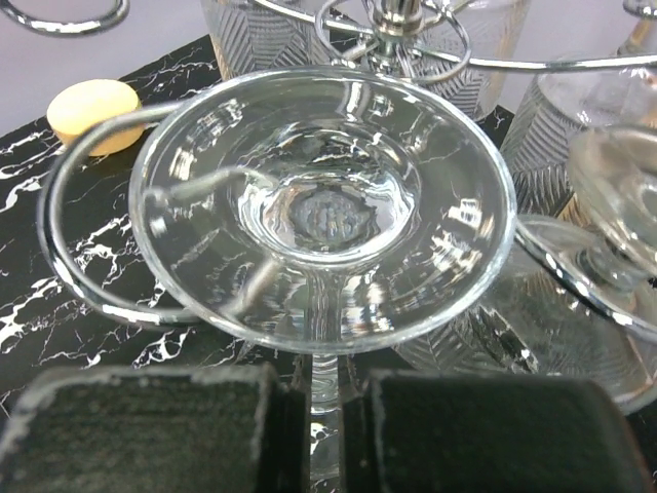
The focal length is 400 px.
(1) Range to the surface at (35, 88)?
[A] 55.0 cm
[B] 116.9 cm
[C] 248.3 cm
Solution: A
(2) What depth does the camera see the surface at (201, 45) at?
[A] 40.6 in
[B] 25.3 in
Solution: B
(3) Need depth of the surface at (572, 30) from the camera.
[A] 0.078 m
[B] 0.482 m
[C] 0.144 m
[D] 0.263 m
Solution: B
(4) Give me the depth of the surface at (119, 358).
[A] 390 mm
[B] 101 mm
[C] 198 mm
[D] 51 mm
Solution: A
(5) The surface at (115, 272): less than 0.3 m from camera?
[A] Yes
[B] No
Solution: B
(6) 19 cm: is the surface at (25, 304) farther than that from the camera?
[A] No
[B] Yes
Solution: B
